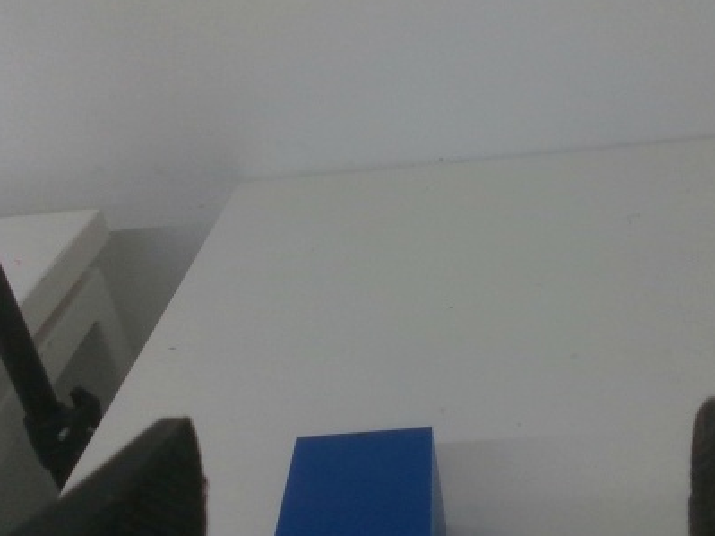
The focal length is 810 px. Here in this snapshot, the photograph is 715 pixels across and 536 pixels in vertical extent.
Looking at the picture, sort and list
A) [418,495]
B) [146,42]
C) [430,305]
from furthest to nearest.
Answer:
[146,42]
[430,305]
[418,495]

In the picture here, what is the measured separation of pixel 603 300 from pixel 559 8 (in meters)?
0.233

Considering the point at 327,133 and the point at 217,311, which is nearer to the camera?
the point at 217,311

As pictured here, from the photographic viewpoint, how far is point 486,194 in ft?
1.902

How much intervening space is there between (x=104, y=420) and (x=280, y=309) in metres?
0.116

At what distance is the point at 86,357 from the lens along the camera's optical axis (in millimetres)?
640

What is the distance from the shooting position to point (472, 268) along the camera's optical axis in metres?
0.492

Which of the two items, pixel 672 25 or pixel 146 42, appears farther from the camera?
pixel 146 42

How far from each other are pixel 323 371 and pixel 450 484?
112mm

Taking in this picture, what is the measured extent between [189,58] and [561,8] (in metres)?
0.274

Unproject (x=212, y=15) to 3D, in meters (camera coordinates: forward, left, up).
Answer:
(0.594, 0.104, 0.182)

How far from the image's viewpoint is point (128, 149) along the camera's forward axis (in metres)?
0.662

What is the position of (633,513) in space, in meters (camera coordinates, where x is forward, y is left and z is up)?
(0.306, -0.106, -0.094)

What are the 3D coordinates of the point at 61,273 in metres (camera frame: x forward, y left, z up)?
(0.588, 0.205, -0.004)

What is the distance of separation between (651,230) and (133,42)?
39.4cm

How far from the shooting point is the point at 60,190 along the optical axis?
690 millimetres

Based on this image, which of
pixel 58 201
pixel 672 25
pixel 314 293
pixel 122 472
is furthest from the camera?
pixel 58 201

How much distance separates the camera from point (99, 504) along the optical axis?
0.094m

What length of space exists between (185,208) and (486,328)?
13.29 inches

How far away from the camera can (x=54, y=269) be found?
582 mm

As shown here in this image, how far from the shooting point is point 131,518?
97 mm

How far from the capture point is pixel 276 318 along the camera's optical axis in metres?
0.482

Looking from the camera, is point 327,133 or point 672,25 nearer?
point 672,25
